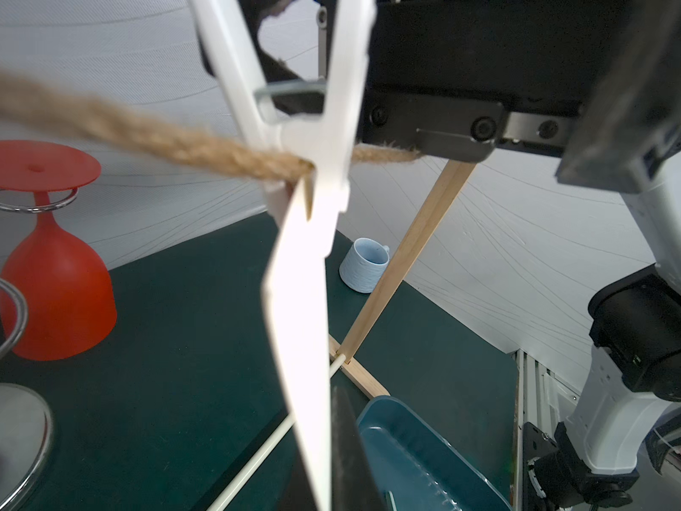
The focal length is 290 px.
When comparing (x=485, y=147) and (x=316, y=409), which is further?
(x=485, y=147)

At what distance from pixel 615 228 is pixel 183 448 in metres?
0.81

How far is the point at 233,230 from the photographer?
67.5cm

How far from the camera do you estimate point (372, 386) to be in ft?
1.65

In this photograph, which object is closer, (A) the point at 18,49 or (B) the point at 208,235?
(A) the point at 18,49

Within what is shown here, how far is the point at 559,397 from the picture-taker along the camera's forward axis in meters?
0.69

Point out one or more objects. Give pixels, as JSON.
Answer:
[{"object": "white clothespeg", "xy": [321, 133]}, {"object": "tan string", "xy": [145, 129]}, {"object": "hanging red glass", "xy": [56, 282]}]

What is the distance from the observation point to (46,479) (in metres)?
0.29

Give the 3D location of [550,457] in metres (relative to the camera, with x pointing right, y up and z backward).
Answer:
(0.335, -0.303, -0.480)

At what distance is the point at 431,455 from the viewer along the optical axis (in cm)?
43.2

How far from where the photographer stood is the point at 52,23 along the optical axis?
263 millimetres

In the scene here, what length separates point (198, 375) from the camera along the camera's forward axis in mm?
420

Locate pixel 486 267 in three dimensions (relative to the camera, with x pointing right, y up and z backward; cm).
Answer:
(36.0, -2.6, -72.8)

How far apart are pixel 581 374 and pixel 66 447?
0.96 m

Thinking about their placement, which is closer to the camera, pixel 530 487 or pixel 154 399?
pixel 154 399

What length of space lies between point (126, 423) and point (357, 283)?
1.523 ft

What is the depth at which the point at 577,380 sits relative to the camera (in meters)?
0.72

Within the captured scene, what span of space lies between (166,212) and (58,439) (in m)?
0.34
